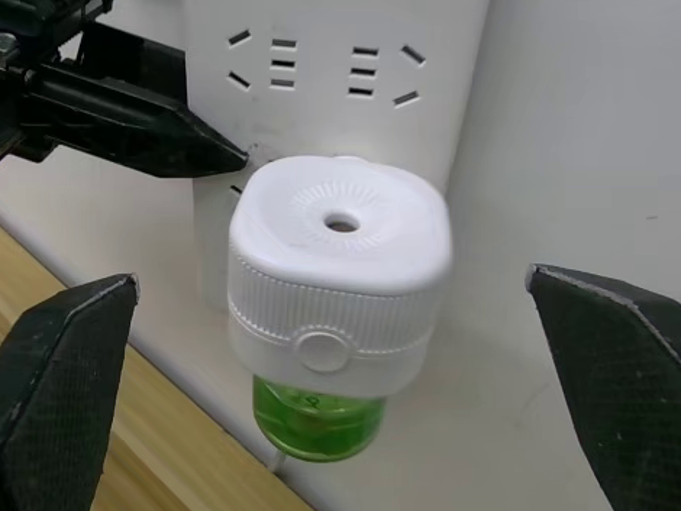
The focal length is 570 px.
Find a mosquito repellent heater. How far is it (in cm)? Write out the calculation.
Pixel: (338, 262)
Opposite edges: (229, 305), (436, 313)
Size in the image = √((436 - 229)² + (313 - 305)²) = 207 px
Physical size ≈ 4.9 cm
Distance = focal length · physical size / size in the image = 570 · 4.9 / 207 = 13.5 cm
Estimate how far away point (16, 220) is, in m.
0.52
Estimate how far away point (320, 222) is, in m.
0.14
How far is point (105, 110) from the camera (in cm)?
17.6
